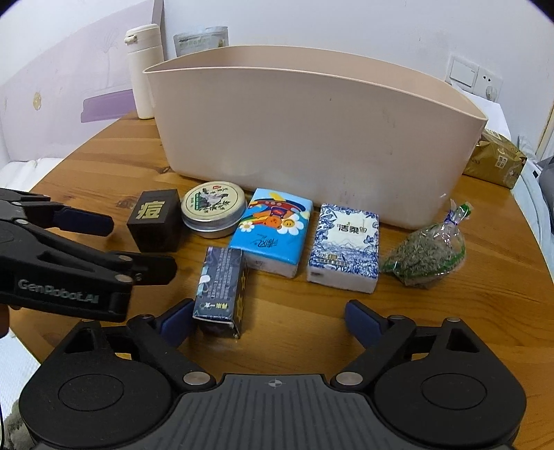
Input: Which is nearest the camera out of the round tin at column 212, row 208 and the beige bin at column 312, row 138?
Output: beige bin
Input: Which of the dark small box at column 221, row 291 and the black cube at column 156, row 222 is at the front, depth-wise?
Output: dark small box
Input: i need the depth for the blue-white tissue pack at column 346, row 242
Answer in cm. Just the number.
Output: 17.0
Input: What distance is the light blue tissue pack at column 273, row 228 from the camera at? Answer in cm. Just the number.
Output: 17.8
